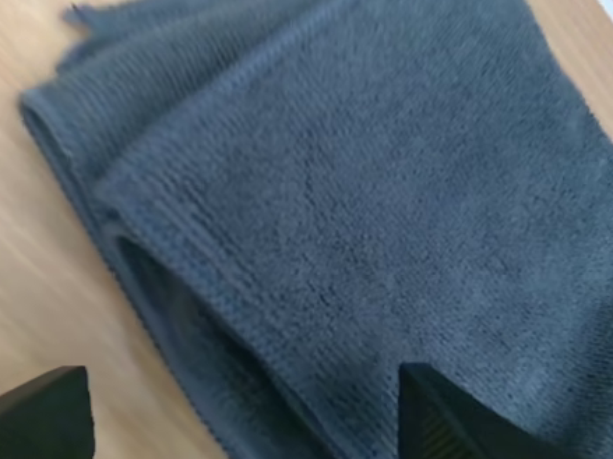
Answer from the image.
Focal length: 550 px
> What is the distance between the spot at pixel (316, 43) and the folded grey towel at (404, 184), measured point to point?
About 4 cm
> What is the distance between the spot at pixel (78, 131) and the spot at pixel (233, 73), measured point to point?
About 4 cm
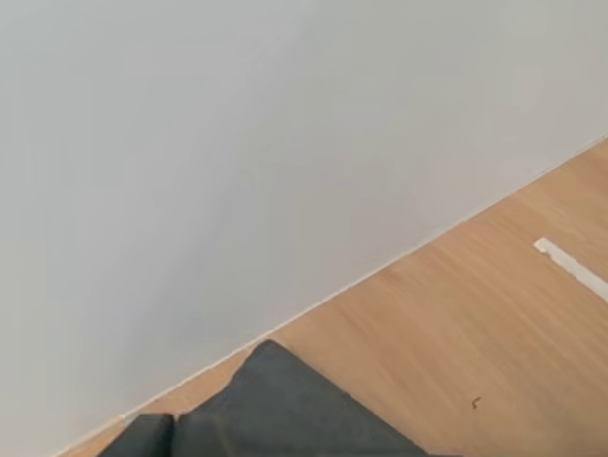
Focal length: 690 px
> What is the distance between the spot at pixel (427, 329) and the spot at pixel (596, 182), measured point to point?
About 18 cm
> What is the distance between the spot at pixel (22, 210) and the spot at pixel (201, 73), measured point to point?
About 13 cm
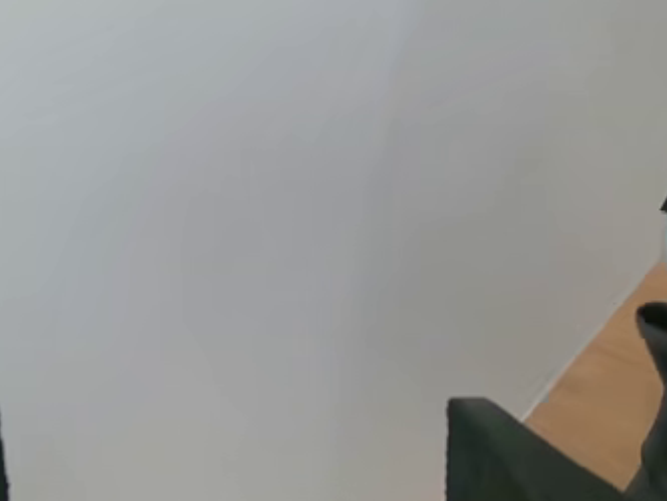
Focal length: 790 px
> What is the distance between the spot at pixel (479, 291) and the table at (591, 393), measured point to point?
About 11 cm
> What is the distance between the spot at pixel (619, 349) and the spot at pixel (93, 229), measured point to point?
About 38 cm
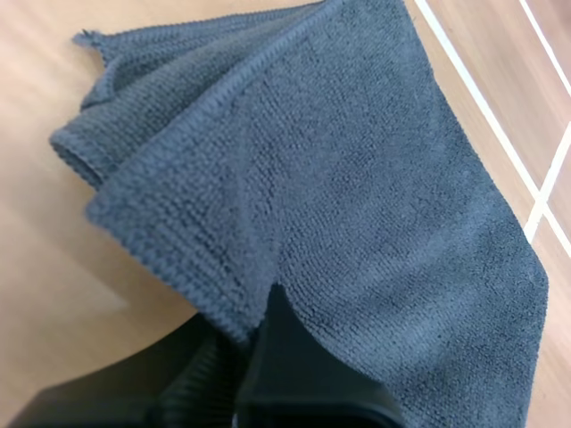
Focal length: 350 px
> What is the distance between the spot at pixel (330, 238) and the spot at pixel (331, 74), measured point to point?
About 7 cm
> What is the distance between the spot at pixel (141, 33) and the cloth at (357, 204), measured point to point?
About 11 cm
